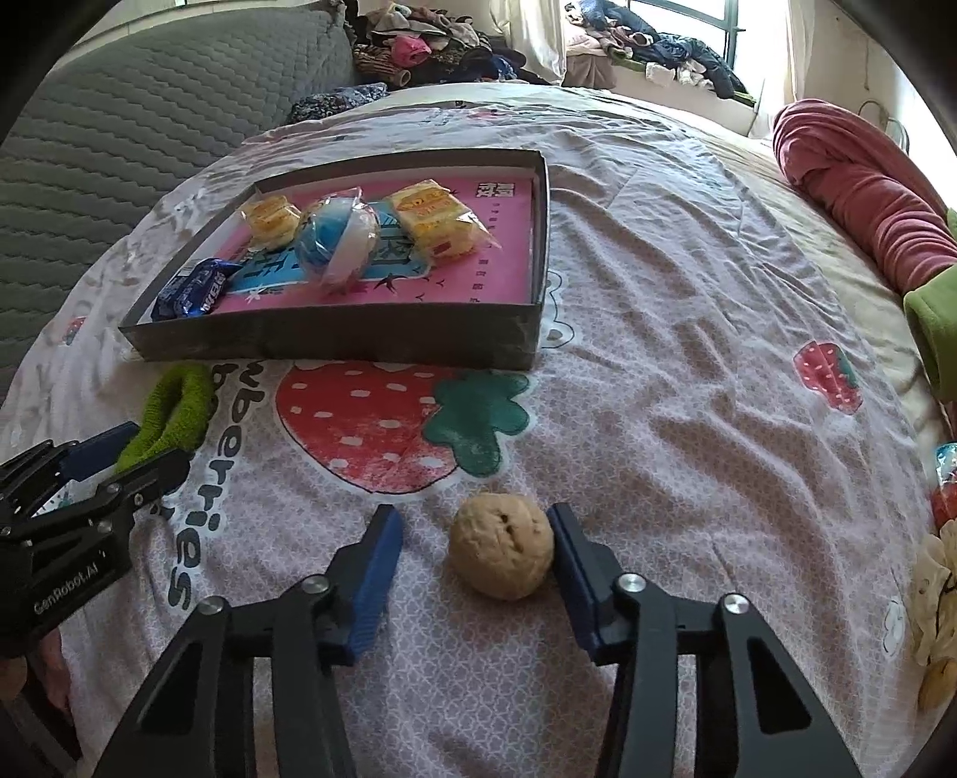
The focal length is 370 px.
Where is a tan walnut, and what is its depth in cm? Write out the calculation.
Location: (501, 546)
Opposite edges: (448, 543), (554, 550)
Apparent span = √((554 - 448)² + (550 - 543)²) = 106 px
True span ≈ 2.9 cm
Distance from the camera = focal length × true span / apparent span = 370 × 2.9 / 106 = 10.1 cm
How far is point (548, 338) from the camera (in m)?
0.17
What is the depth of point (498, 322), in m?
0.14
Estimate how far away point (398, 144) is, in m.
0.35
